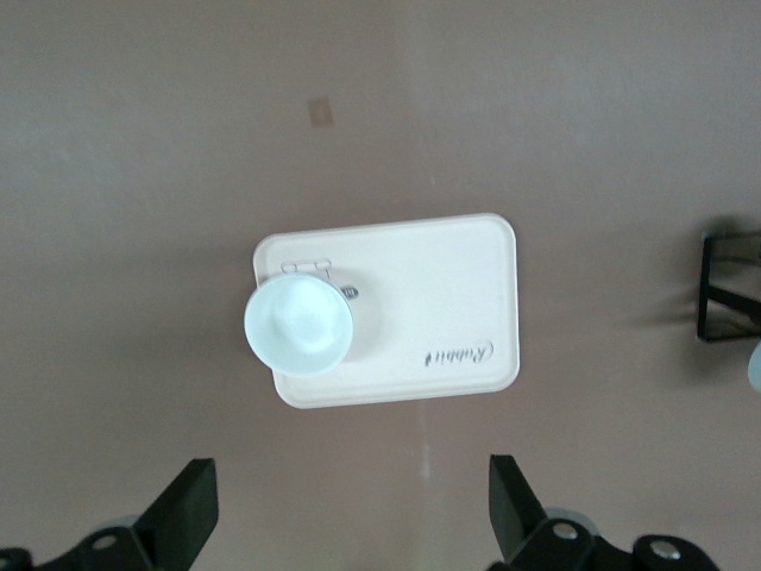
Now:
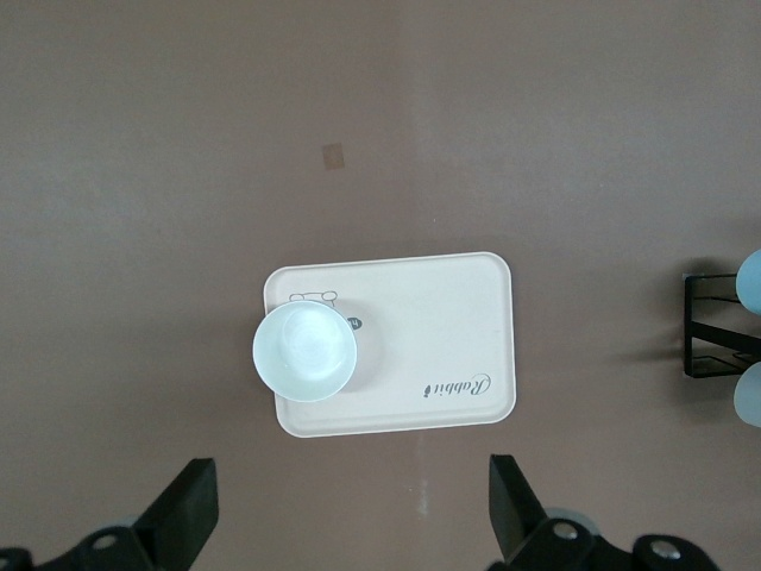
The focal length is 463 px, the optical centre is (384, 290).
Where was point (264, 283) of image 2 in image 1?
[253, 252]
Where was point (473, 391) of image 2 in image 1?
[476, 359]
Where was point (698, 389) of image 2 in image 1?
[711, 352]
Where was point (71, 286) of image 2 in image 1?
[53, 260]
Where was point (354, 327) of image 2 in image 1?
[351, 297]
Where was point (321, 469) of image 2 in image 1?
[322, 437]
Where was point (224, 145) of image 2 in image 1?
[200, 103]
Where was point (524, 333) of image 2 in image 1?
[530, 299]
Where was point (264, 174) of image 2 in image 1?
[246, 134]
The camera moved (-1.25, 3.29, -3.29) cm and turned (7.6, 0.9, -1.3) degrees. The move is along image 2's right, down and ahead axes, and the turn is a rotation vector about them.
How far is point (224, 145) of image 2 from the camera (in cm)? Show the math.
In image 1: (200, 103)
Lens distortion: small
Corrected for the turn = (200, 103) rotated by (-7.6, -0.9, 1.3) degrees = (203, 166)
Shift in x = 203 - 224 = -21 px
Pixels from centre = 203 - 384 = -181 px
Depth = (focal length · move right - pixels from centre · move ahead) / shift = (463 · (-1.25) - (-181) · (-3.29)) / (-21) = (-578.75 - 595.49) / (-21) = -1174.24 / (-21) = 55.9 cm
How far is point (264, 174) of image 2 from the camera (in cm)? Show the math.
In image 1: (246, 134)
Lens distortion: small
Corrected for the turn = (246, 134) rotated by (-7.6, -0.9, 1.3) degrees = (246, 196)
Shift in y = 196 - 174 = 22 px
Pixels from centre = 196 - 290 = -94 px
Depth = (focal length · move down - pixels from centre · move ahead) / shift = (463 · 3.29 - (-94) · (-3.29)) / 22 = (1523.27 - 309.26) / 22 = 1214.01 / 22 = 55.2 cm
